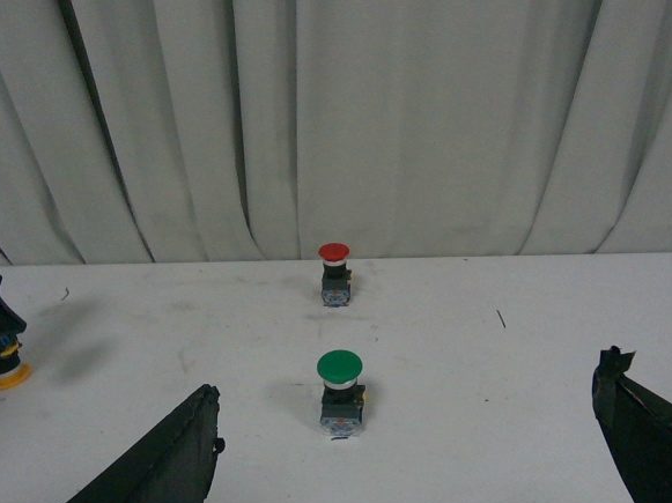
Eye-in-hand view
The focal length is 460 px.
The green button at (339, 367) lies ahead of the gripper tips, along the gripper axis, by 217 mm.
The arm's lateral step to align the jaws with the green button at (339, 367) is 18 mm left.
